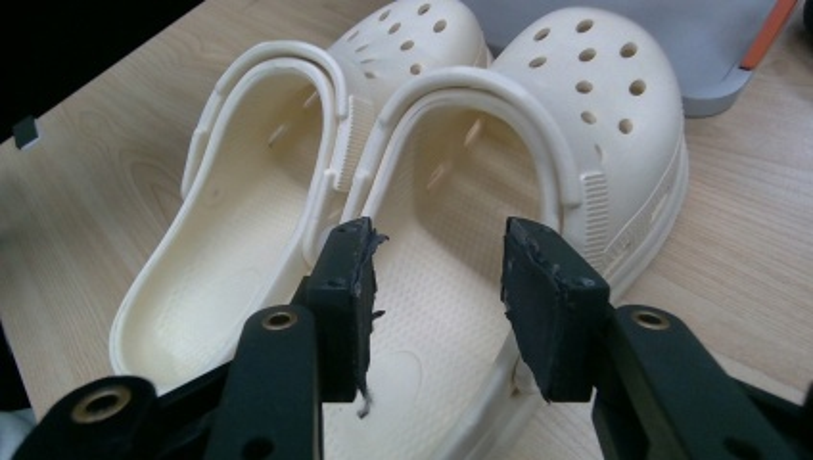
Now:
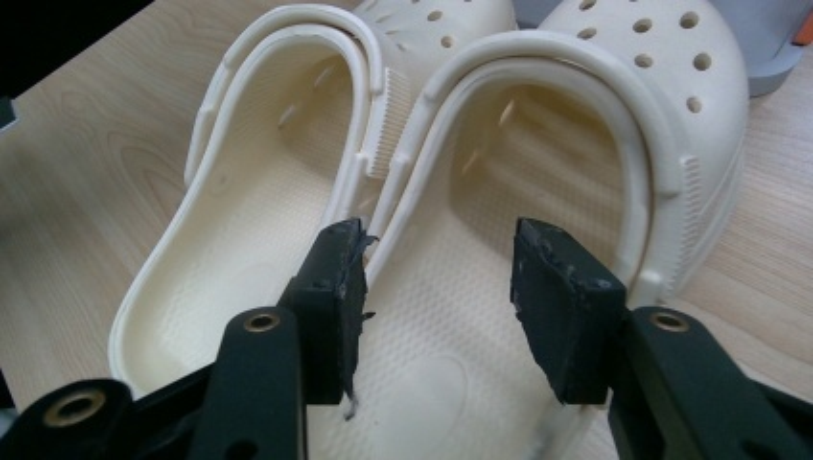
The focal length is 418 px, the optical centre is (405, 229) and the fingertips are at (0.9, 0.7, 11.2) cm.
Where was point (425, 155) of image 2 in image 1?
[382, 171]
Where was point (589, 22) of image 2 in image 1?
[541, 51]
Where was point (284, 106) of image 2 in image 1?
[274, 126]
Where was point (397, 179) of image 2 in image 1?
[359, 192]
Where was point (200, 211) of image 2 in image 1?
[194, 221]
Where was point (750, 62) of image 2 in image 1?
[700, 85]
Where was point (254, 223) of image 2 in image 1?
[243, 232]
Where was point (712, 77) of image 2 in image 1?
[645, 101]
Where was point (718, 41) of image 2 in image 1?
[654, 68]
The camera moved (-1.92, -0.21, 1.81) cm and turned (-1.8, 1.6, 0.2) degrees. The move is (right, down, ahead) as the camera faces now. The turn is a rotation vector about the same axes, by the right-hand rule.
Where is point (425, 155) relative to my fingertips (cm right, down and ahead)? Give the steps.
In image 1: (382, 171)
Lens distortion: small
With the camera's turn undone = (382, 171) rotated by (1.8, -1.6, -0.2) degrees = (370, 158)
Shift in x = 370 - 425 = -55 px
Pixels from centre = 370 - 405 = -35 px
Depth = (focal length × move right - pixels from centre × move ahead) / shift = (418 × (-1.92) - (-35) × 1.81) / (-55) = (-802.56 - (-63.35)) / (-55) = -739.21 / (-55) = 13.4 cm
Right of the camera = (x - centre x) × depth / focal length = (425 - 405) × 13.4 / 418 = 0.6 cm
Down from the camera = (y - centre y) × depth / focal length = (155 - 229) × 13.4 / 418 = -2.4 cm
From the fingertips = (right, down, depth) - fingertips = (0.6, -2.4, 13.4) - (0.9, 0.7, 11.2) = (-0.3, -3.1, 2.2) cm
Between the fingers? no
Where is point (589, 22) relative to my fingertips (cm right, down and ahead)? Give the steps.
In image 1: (541, 51)
Lens distortion: small
With the camera's turn undone = (541, 51) rotated by (1.8, -1.6, -0.2) degrees = (529, 36)
Shift in x = 529 - 589 = -60 px
Pixels from centre = 529 - 405 = 124 px
Depth = (focal length × move right - pixels from centre × move ahead) / shift = (418 × (-1.92) - 124 × 1.81) / (-60) = (-802.56 - 224.44) / (-60) = -1027 / (-60) = 17.1 cm
Right of the camera = (x - centre x) × depth / focal length = (589 - 405) × 17.1 / 418 = 7.5 cm
Down from the camera = (y - centre y) × depth / focal length = (22 - 229) × 17.1 / 418 = -8.5 cm
From the fingertips = (right, down, depth) - fingertips = (7.5, -8.5, 17.1) - (0.9, 0.7, 11.2) = (6.6, -9.2, 5.9) cm
Between the fingers? no
